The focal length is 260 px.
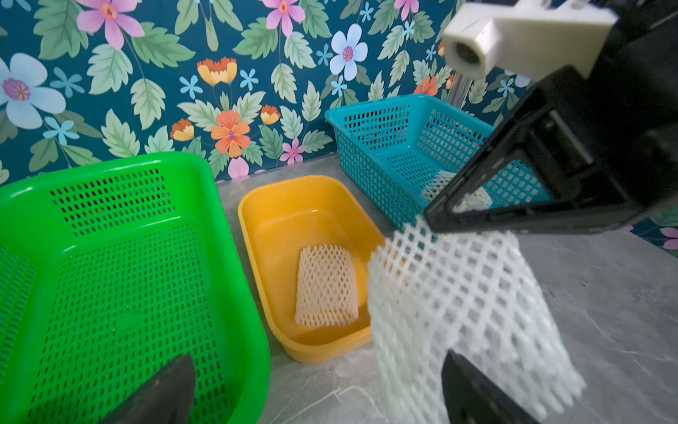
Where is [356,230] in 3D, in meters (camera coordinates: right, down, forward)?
(0.023, 0.026, 0.369)

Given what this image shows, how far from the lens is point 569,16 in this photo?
111 mm

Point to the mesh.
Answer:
(466, 309)

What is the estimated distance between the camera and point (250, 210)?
37.4 cm

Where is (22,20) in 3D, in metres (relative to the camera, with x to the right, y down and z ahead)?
(-0.368, -0.209, 0.284)

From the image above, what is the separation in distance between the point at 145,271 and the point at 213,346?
149 millimetres

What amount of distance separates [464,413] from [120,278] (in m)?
0.408

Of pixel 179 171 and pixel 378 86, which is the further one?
pixel 378 86

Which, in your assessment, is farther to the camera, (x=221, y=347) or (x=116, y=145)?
(x=116, y=145)

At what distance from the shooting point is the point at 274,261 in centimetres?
36.5

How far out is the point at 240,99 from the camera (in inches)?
17.77

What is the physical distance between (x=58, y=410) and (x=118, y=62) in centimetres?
39.2

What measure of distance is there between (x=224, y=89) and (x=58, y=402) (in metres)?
0.424

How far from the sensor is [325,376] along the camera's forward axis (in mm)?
270

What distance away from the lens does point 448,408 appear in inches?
3.62

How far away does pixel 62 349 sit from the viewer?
0.837 ft

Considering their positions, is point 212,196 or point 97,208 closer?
point 212,196

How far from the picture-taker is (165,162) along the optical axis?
1.196ft
